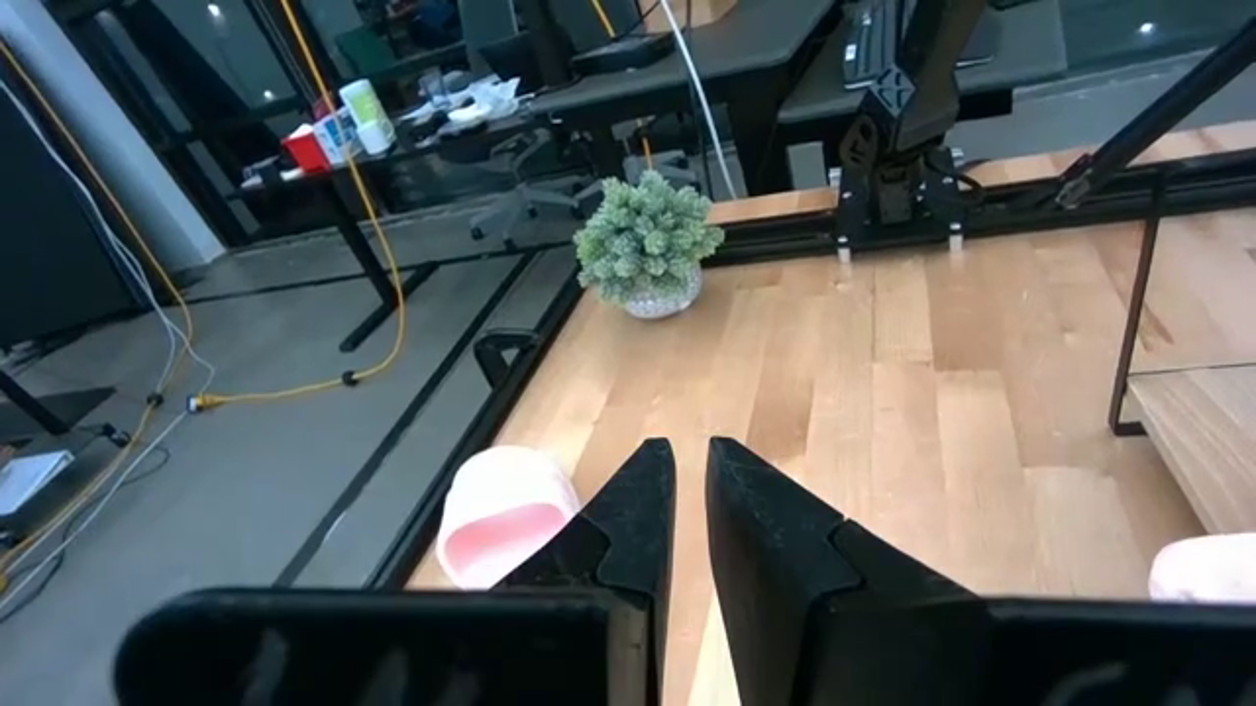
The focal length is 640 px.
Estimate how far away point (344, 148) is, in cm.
229.1
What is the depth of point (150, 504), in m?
2.418
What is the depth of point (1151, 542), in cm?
35.0
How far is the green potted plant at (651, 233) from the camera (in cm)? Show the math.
Physical size: about 12.6 cm
Endpoints: (617, 302), (674, 188)
Size in pixels = sqrt((674 - 617)^2 + (302 - 188)^2) = 127 px
Depth = focal length * physical size / size in pixels = 640 * 12.6 / 127 = 63.5 cm
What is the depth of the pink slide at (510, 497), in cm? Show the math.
Physical size: about 10.9 cm
Endpoints: (438, 557), (555, 462)
Size in pixels = sqrt((555 - 438)^2 + (557 - 462)^2) = 151 px
Depth = focal length * physical size / size in pixels = 640 * 10.9 / 151 = 46.2 cm
